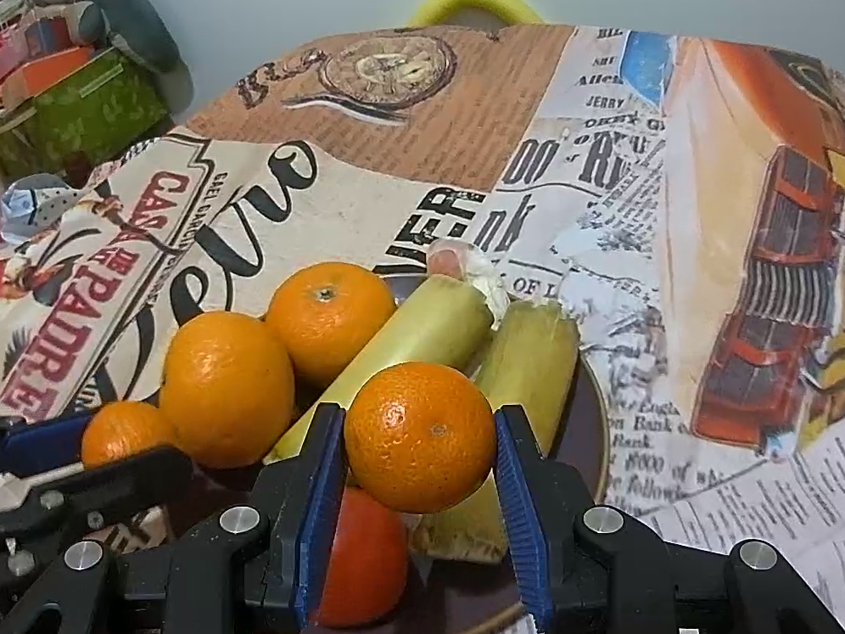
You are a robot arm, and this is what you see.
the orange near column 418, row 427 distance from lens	10.1 cm.
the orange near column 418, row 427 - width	3.1 cm.
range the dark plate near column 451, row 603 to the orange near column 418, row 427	10.1 cm.
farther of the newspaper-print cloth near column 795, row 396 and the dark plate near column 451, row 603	The newspaper-print cloth.
